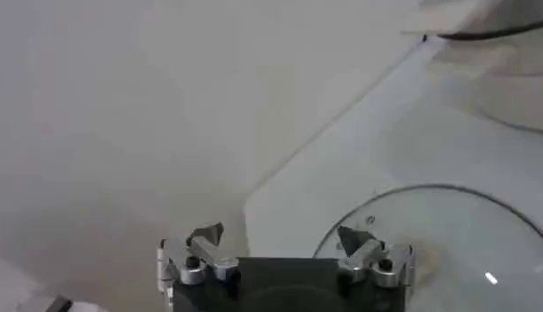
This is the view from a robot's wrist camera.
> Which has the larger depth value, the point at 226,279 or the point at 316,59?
point at 316,59
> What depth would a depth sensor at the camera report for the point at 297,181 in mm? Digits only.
625
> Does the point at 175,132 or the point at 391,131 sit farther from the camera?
point at 175,132
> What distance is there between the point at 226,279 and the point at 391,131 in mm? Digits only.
473
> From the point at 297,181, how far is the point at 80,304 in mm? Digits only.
418
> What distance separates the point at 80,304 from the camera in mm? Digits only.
378
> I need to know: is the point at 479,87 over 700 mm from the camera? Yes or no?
No
